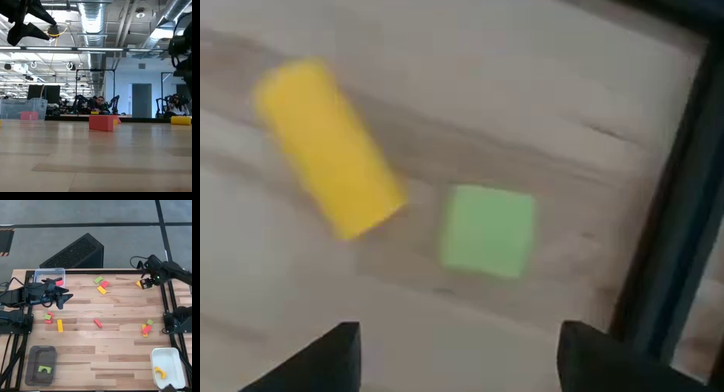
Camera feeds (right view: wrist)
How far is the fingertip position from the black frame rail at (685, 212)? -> Around 13.8 centimeters to the black frame rail at (685, 212).
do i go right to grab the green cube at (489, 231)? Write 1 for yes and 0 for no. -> 1
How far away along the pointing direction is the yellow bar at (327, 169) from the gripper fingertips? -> I'd say 7.7 centimeters.
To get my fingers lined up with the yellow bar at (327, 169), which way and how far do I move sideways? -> It's 4.0 centimeters left.
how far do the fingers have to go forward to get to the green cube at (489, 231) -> Roughly 7.5 centimeters ahead of the tips.
